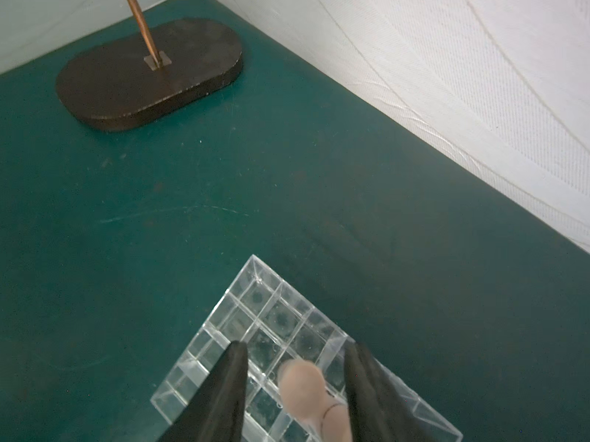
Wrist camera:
the pale pink lipstick sideways distance from gripper	0.4 cm to the right.
